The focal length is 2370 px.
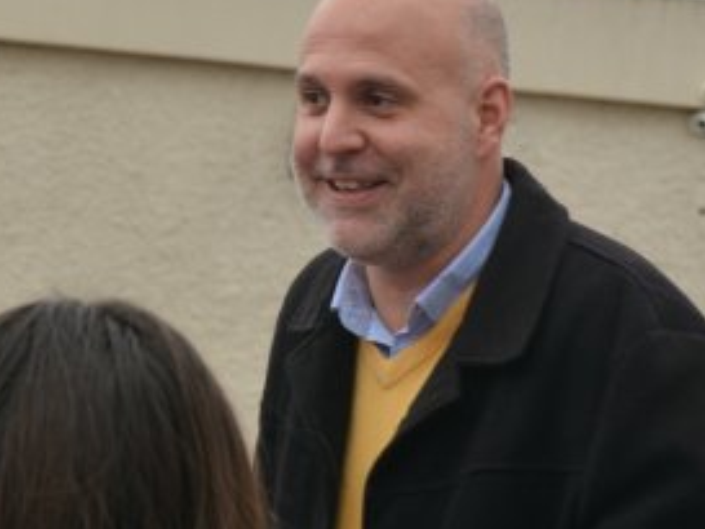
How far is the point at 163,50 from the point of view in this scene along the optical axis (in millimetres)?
12899

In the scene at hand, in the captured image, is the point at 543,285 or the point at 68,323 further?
the point at 543,285

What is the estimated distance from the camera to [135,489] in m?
1.73

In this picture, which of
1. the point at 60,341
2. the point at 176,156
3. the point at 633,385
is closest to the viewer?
the point at 60,341

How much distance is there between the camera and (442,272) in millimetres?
3106

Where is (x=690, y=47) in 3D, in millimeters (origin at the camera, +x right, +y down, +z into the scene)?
(1960, -1255, 13929)

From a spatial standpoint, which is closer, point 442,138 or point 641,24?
point 442,138

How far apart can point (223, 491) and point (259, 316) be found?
11.4 metres

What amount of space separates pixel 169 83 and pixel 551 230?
396 inches

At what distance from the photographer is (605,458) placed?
9.25 ft

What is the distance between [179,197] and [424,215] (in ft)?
32.8

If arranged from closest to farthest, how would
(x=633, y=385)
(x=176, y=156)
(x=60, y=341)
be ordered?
(x=60, y=341) → (x=633, y=385) → (x=176, y=156)

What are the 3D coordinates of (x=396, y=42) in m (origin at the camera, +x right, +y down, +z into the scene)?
(0.06, -0.29, 3.09)

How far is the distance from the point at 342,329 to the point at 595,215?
35.1 feet

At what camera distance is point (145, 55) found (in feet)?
42.5

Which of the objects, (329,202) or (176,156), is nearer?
(329,202)

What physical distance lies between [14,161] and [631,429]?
1013 centimetres

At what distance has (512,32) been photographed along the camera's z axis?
13.3m

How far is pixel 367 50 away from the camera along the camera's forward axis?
3.09m

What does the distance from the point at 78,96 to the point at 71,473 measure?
11.2 m

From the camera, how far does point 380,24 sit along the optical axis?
122 inches

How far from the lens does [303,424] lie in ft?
10.3

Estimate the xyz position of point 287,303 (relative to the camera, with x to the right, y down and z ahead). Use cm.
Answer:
(-9, 6, 341)
